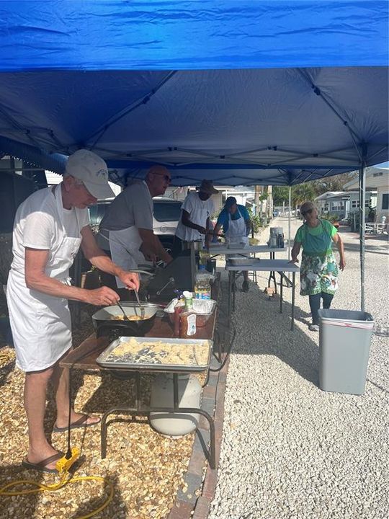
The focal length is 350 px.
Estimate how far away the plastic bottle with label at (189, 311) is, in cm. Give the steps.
Edge pixels: (186, 291), (188, 337)
True size ~ 30.0 cm
Apparent size = sqrt((188 - 186)**2 + (337 - 291)**2) = 46 px
Distance = focal length * true size / apparent size = 350 * 30.0 / 46 = 228.3 cm
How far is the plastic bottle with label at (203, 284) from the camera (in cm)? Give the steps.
Edge pixels: (203, 269), (202, 299)
True size ~ 26.8 cm
Apparent size = sqrt((203 - 202)**2 + (299 - 269)**2) = 30 px
Distance = focal length * true size / apparent size = 350 * 26.8 / 30 = 312.7 cm
